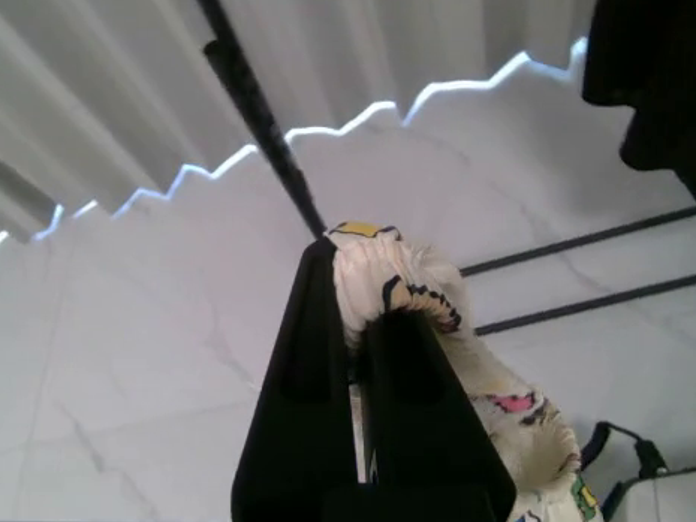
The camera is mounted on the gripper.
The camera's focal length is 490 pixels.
1. From the camera, how far is the surface at (87, 225), in centimetres?
144.0
2. From the camera, how far is the surface at (117, 398), in centimetres?
113.0
3. From the camera, how far is the surface at (288, 42), in centimetres?
112.5
